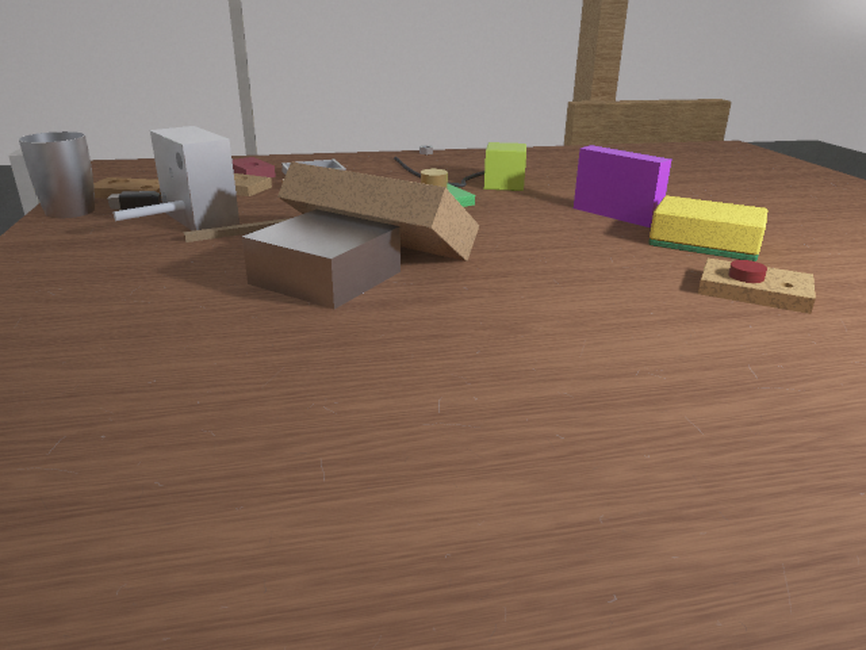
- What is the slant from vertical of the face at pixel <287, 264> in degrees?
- 0 deg
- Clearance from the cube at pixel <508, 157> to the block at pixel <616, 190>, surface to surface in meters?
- 0.085 meters
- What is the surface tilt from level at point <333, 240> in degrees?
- 0 deg
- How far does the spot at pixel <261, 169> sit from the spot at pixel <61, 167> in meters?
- 0.241 meters
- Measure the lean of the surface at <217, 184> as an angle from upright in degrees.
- 0 deg
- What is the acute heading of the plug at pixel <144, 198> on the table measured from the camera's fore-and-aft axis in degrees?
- 82 deg
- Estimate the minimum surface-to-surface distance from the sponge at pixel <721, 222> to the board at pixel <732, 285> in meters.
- 0.047 meters
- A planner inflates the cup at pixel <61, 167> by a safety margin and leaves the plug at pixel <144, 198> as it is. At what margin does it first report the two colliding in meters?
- 0.016 meters
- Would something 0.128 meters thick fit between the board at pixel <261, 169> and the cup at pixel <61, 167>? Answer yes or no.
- Yes
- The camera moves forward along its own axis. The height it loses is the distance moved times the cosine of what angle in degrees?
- 63 deg
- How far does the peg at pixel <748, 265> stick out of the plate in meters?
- 0.010 meters
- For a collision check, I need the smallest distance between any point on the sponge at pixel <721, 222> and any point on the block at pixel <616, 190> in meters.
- 0.007 meters
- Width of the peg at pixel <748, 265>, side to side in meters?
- 0.027 meters
